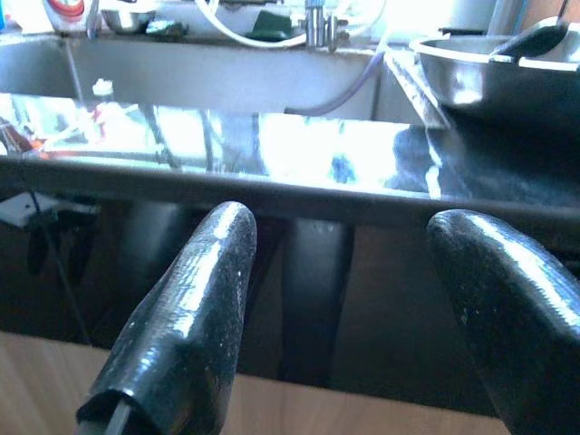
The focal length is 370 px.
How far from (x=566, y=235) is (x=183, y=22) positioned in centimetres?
61.2

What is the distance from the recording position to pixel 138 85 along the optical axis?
608mm

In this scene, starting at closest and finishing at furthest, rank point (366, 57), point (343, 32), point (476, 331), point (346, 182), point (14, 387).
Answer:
point (476, 331) < point (346, 182) < point (14, 387) < point (343, 32) < point (366, 57)

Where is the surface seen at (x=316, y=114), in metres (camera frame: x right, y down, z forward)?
(0.036, -0.149, 0.573)

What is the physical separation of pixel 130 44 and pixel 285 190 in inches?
22.22

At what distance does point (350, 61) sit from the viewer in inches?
21.01

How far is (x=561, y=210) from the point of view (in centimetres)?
13.4

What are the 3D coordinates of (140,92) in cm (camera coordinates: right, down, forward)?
(-25.9, -19.7, 61.3)

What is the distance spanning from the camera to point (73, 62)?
606 mm

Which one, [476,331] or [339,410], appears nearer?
[476,331]

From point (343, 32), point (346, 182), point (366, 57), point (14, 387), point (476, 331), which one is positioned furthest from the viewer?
point (366, 57)

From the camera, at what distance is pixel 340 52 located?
52.8cm

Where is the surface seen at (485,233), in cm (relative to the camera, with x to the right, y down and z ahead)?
(4.1, 0.5, 7.7)

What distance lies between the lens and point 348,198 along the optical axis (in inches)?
5.63

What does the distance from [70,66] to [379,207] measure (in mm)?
665

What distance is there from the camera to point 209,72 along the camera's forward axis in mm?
578

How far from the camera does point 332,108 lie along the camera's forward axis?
1.850ft

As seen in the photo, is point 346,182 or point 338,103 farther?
point 338,103

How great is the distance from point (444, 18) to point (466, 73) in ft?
1.099

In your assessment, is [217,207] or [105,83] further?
[105,83]

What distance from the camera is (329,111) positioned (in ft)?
1.863

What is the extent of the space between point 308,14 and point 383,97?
0.131 meters
